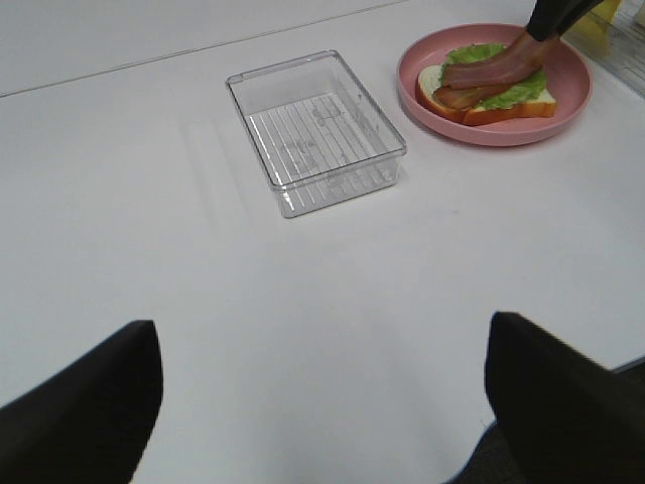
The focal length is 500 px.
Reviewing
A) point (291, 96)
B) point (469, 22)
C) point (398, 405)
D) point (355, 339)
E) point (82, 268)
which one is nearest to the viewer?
point (398, 405)

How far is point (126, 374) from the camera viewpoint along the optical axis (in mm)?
100

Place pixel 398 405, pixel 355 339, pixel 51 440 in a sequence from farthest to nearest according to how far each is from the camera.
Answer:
pixel 355 339
pixel 398 405
pixel 51 440

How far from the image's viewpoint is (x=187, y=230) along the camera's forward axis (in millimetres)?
475

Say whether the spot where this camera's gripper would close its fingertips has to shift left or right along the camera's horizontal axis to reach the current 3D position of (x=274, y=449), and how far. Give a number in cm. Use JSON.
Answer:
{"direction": "left", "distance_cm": 3.1}

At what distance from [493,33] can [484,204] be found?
267mm

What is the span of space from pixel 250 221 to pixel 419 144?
0.201 meters

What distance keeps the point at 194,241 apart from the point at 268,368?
0.492 feet

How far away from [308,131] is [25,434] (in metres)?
0.506

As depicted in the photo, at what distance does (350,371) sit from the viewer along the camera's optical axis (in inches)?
14.70

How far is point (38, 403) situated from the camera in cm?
8.1

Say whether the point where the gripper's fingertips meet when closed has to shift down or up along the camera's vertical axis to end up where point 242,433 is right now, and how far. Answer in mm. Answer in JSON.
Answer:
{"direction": "down", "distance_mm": 117}

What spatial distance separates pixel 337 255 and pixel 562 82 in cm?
34.2

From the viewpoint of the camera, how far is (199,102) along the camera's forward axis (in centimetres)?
60.9

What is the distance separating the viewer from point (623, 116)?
1.782 feet

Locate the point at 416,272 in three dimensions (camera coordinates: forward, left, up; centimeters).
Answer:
(42.7, -8.2, -4.5)

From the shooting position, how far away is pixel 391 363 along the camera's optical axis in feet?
1.232

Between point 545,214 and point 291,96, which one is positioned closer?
point 545,214

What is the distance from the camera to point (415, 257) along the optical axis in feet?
1.438

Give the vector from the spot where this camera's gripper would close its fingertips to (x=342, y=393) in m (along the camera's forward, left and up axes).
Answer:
(0.242, -0.016, -0.094)

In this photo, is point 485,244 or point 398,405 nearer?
point 398,405

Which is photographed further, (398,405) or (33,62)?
(33,62)

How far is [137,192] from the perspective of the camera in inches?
20.23

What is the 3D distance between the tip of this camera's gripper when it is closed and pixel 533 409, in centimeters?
4.8

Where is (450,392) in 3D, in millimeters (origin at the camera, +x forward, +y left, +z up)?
(359, -93, -124)

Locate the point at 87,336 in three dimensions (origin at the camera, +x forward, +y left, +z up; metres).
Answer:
(0.407, 0.190, -0.094)

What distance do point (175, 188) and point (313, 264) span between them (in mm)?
177
